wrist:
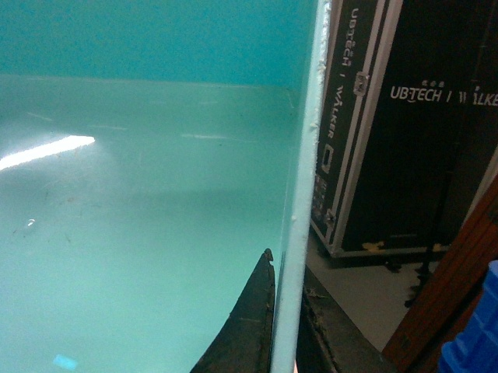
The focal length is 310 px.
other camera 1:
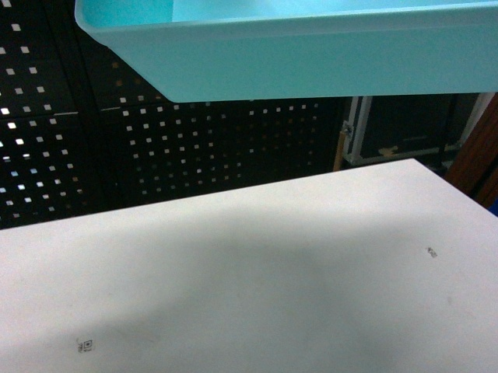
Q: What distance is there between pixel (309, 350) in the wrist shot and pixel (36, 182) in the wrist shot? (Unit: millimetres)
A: Straight line: 181 mm.
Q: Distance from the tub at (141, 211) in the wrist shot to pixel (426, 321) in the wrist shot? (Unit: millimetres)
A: ~1139 mm
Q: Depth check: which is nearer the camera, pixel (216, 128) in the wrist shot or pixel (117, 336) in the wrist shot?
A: It's pixel (117, 336) in the wrist shot.
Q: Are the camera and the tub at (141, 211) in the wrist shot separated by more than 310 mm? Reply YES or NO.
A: NO
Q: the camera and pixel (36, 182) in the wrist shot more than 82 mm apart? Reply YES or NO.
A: YES
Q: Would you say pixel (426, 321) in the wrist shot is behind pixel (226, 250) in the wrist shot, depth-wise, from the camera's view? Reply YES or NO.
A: YES
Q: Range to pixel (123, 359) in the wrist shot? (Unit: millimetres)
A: It's roughly 147 mm from the lens.
